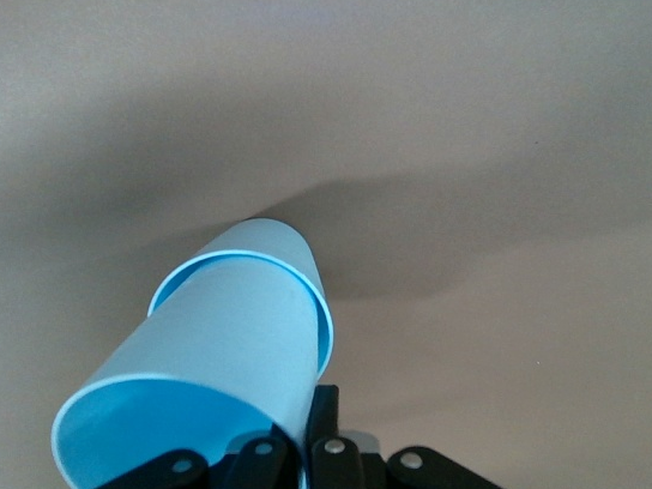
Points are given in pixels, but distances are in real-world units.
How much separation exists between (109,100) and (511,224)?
217mm

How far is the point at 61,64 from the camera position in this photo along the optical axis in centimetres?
22.2

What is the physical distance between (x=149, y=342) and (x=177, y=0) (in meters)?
0.15

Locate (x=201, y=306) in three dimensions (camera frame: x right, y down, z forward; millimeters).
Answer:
(-40, 20, 150)

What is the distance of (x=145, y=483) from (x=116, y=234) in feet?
0.62

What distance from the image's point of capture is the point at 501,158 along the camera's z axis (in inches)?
9.14

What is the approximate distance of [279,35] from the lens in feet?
0.69

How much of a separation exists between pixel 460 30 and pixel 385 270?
13.0 centimetres

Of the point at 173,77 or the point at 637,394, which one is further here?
the point at 637,394

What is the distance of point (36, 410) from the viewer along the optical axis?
335 millimetres

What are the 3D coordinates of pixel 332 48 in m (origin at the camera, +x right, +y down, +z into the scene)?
(0.003, -0.090, 0.212)

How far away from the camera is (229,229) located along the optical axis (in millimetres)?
250

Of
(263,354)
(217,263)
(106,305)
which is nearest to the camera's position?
(263,354)

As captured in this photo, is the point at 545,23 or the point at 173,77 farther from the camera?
the point at 173,77

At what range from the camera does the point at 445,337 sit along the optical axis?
288 millimetres

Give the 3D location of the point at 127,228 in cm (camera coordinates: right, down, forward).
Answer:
(-11.1, -0.9, 26.2)

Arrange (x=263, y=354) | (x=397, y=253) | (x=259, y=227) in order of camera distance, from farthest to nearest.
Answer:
(x=397, y=253)
(x=259, y=227)
(x=263, y=354)

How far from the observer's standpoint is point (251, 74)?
0.22 meters

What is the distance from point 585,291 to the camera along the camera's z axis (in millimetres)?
267

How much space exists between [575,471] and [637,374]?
100 mm

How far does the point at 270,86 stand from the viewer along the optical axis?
0.728 ft

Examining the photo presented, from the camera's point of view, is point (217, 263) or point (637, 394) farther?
point (637, 394)

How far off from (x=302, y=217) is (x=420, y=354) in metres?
0.12
